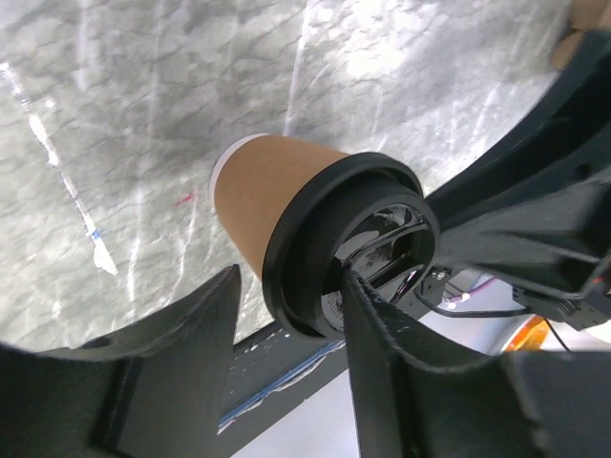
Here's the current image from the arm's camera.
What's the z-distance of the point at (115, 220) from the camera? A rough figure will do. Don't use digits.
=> Nineteen centimetres.
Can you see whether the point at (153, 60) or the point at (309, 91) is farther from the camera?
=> The point at (309, 91).
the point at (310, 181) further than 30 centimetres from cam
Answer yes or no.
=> No.
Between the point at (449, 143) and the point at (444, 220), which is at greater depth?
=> The point at (449, 143).
